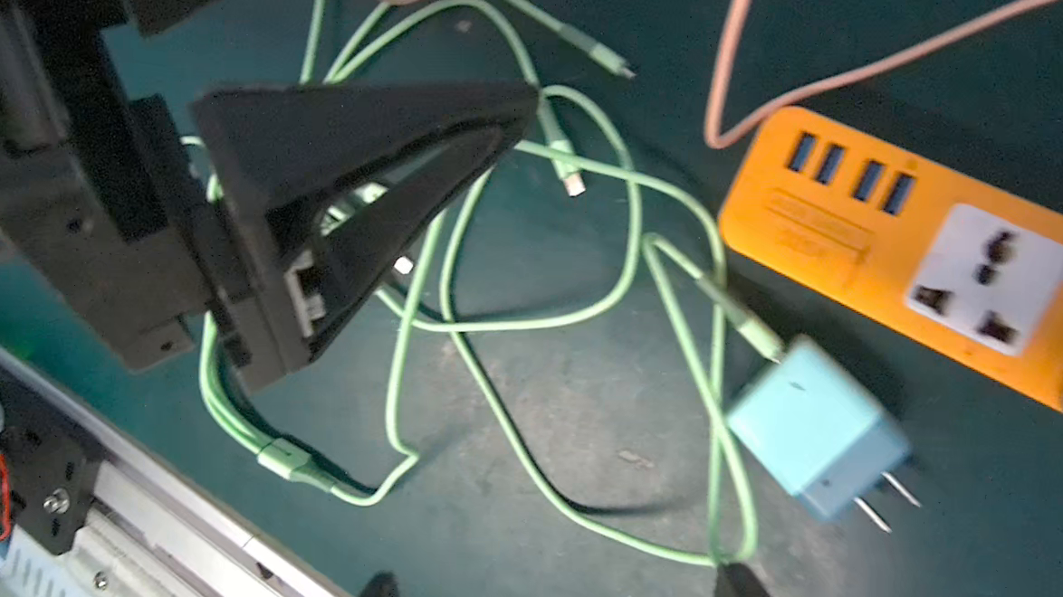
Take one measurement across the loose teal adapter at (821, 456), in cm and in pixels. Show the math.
Physical size ≈ 4.1 cm
Opposite edges: (787, 491), (877, 401)
Size in the image = √((877 - 787)² + (491 - 401)²) = 127 px
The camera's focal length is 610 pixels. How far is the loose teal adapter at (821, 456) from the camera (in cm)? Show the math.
Distance = focal length × physical size / size in the image = 610 × 4.1 / 127 = 19.7 cm
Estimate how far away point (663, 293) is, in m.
0.25
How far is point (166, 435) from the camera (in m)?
0.34
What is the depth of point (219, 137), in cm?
11.6
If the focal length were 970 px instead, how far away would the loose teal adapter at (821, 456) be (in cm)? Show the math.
Distance = focal length × physical size / size in the image = 970 × 4.1 / 127 = 31.3 cm
